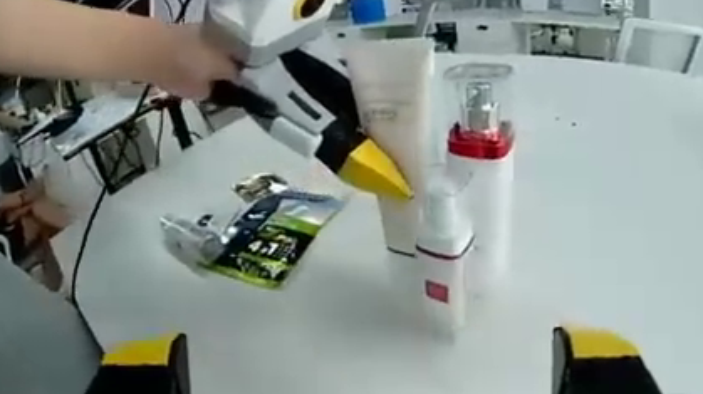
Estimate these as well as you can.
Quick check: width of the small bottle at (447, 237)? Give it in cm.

2.8 cm

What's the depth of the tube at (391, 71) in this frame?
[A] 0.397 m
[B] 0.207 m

B

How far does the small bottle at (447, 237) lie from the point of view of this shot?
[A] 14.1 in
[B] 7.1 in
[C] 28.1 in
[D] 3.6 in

B

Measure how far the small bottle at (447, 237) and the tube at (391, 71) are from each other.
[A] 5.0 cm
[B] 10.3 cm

B

